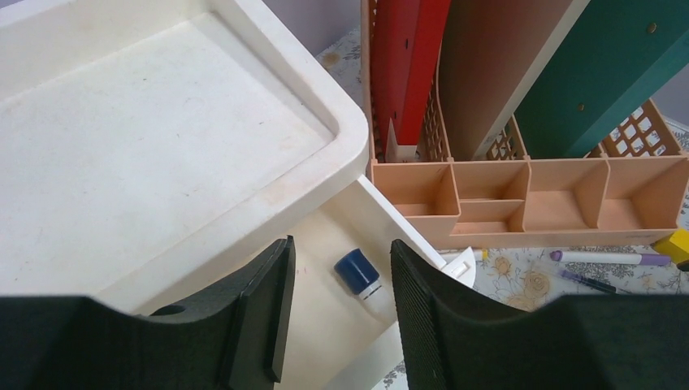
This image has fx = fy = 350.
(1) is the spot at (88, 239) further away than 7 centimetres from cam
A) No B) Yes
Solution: B)
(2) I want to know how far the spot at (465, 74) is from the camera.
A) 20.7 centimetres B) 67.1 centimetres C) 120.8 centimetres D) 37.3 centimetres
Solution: D)
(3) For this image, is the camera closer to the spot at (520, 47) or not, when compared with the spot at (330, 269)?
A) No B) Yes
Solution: A)
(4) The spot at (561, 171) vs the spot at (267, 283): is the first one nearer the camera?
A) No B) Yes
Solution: A)
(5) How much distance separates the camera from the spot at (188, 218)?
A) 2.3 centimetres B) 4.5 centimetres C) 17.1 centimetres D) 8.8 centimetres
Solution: C)
